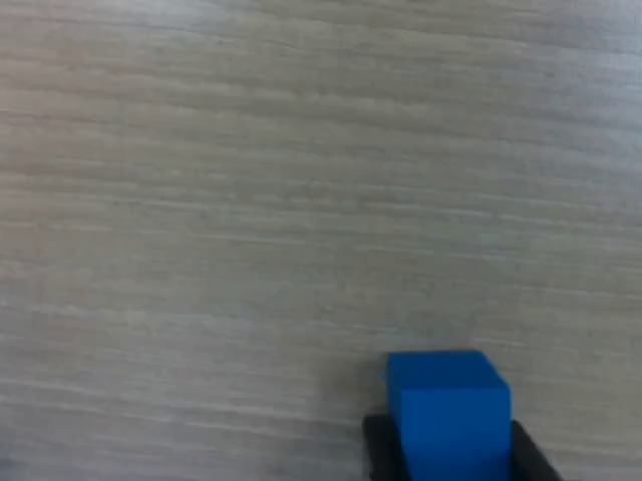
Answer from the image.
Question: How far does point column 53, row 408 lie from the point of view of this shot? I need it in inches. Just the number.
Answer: 6.6

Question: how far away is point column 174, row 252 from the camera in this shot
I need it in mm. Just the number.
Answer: 159

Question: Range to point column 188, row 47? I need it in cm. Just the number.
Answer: 14.9

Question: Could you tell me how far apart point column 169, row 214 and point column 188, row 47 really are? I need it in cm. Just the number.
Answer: 4.1

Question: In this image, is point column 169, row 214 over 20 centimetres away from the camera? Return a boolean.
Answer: false

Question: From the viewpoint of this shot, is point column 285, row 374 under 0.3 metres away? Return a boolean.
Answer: true

